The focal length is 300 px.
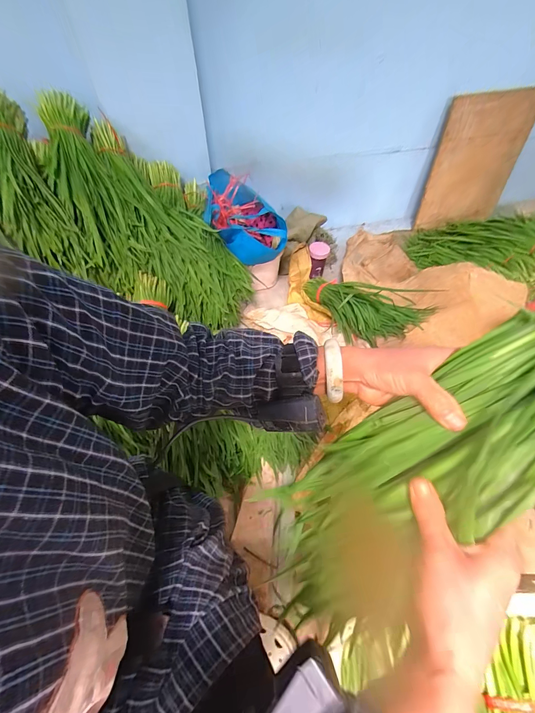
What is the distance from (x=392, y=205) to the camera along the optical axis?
1.258m

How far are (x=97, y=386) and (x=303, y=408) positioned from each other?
0.591 ft

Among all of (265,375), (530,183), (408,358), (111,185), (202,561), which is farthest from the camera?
(530,183)

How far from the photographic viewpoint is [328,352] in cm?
31.0

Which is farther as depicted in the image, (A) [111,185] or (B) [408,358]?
(A) [111,185]

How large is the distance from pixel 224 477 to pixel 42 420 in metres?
0.642

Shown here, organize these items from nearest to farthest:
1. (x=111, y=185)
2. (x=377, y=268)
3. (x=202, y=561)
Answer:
(x=202, y=561)
(x=111, y=185)
(x=377, y=268)

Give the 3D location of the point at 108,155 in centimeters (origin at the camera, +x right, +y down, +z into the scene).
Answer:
(-41.3, -52.3, 77.2)

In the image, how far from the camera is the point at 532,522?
0.717 metres

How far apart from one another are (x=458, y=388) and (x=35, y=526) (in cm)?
31.6

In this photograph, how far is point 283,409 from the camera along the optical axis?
1.007ft

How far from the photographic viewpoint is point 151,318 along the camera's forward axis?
26.2 centimetres

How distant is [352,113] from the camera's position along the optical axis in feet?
2.751

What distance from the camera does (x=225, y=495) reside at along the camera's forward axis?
2.456 ft

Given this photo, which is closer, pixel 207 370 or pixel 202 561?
pixel 207 370

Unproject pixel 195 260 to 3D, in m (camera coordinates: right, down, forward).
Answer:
(-0.203, -0.273, 0.839)

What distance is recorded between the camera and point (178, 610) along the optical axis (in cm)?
31.4

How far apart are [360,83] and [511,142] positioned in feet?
2.349

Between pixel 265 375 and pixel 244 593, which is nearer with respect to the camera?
pixel 265 375

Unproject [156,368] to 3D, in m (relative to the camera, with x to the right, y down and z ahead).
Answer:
(-0.099, 0.011, 0.264)

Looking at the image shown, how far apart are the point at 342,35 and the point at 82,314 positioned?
0.764 m

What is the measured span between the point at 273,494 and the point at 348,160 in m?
1.086

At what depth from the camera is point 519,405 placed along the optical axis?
231mm
